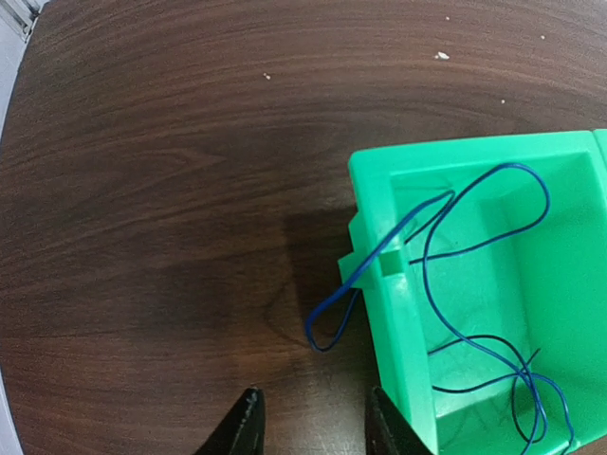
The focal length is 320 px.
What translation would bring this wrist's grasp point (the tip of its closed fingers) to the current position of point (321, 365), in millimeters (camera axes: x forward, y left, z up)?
(66, -4, -15)

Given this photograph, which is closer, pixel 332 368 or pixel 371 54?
pixel 332 368

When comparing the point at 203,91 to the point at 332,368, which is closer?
the point at 332,368

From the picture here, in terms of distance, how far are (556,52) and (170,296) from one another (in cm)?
37.6

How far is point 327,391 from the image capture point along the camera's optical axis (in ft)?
0.516

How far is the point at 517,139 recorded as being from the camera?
0.098 m

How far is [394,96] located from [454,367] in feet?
0.553

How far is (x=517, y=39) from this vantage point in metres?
0.204

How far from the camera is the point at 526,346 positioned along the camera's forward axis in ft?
0.532

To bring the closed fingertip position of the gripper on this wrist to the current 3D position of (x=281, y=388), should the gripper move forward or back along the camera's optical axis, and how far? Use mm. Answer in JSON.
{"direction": "forward", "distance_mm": 63}

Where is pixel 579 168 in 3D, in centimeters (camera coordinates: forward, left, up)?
(10.9, -12.4, 3.2)

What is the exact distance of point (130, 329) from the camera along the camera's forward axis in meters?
0.157

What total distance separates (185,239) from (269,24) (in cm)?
15.9

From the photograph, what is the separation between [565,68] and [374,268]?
29.7 centimetres

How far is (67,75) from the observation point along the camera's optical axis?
0.180 m

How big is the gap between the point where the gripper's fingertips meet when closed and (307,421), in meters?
0.077

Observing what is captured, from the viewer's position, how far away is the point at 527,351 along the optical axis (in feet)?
0.529

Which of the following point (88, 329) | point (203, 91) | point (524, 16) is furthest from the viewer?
point (524, 16)

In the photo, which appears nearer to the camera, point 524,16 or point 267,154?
point 267,154

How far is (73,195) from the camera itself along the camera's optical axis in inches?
6.54

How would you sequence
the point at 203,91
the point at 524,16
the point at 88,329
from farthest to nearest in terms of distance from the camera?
the point at 524,16 > the point at 203,91 > the point at 88,329

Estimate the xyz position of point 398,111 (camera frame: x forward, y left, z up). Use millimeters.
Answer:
(183, -54, 78)

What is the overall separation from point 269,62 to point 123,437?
0.255m

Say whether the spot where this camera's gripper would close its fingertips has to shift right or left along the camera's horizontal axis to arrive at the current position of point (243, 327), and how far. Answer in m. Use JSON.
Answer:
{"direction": "left", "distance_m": 0.037}

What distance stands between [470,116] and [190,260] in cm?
19.8

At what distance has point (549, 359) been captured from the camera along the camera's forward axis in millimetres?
143

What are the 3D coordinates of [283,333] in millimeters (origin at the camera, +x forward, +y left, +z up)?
(161, 15, -50)
